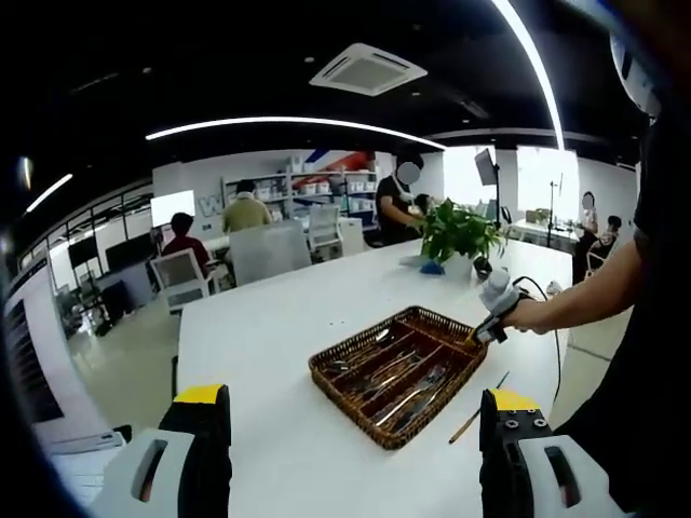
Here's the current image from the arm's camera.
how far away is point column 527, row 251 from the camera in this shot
It's about 132.1 cm away.
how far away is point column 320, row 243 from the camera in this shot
It's about 299.1 cm away.
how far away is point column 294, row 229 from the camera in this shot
It's about 128.6 cm away.
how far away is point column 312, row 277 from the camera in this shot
It's about 107.2 cm away.
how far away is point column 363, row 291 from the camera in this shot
It's about 88.1 cm away.
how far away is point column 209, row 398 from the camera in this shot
It's about 7.7 cm away.
